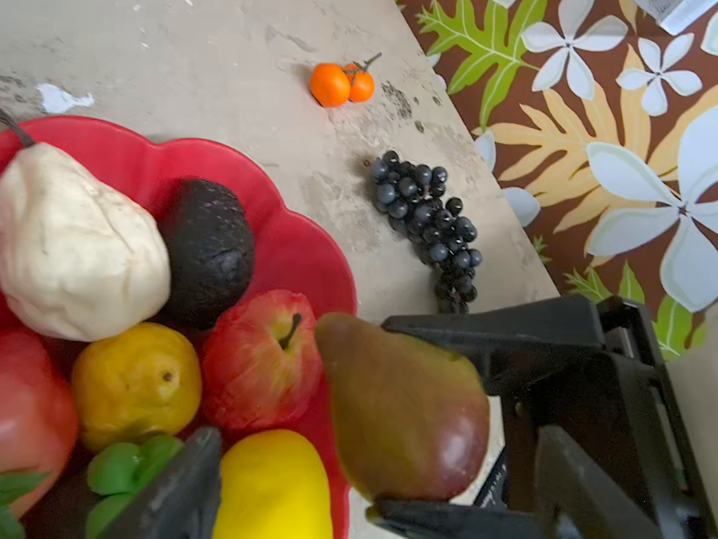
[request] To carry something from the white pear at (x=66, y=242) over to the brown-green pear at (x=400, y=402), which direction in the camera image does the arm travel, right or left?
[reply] right
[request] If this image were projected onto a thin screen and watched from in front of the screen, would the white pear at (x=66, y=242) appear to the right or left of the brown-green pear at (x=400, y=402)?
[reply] left
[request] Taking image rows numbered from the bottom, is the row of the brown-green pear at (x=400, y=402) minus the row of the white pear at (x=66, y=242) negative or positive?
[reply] negative
